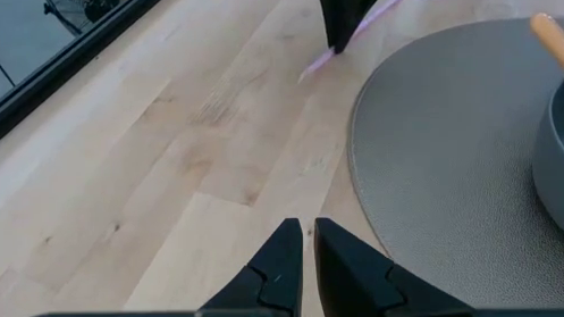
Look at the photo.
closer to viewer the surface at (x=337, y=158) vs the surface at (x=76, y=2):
surface at (x=337, y=158)
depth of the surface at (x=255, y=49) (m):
0.40
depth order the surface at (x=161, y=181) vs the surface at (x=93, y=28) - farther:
surface at (x=93, y=28)
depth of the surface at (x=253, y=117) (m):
0.33
